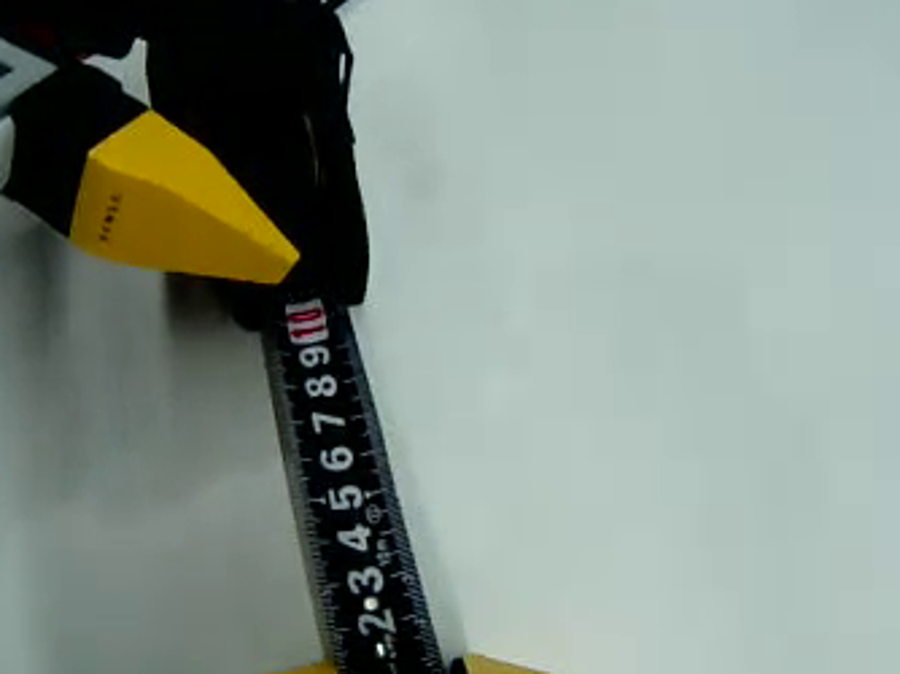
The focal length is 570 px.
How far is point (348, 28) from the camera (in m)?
0.219
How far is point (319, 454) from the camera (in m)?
0.128
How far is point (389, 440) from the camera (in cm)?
14.7
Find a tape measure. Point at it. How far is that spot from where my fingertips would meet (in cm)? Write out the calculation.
Where the fingertips would meet: at (425, 655), depth ≈ 12.5 cm
Tape measure: at (373, 610), depth ≈ 11.4 cm
Ahead = object depth − fingertip depth = 11.4 − 12.5 = -1.1 cm
Right of the fingertips ≈ -1.1 cm
Down from the fingertips ≈ -1.6 cm
Distance = √(ahead² + right² + down²) = √((-1.1)² + (-1.1)² + (-1.6)²) = 2.2 cm
